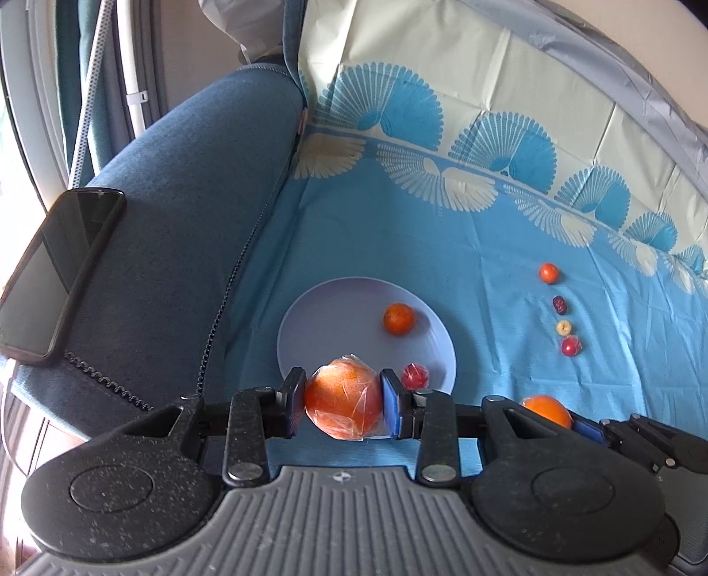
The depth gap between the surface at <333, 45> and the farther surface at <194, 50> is 155 millimeters.
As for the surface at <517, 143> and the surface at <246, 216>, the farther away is the surface at <517, 143>.
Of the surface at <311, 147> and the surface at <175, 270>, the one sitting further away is the surface at <311, 147>.
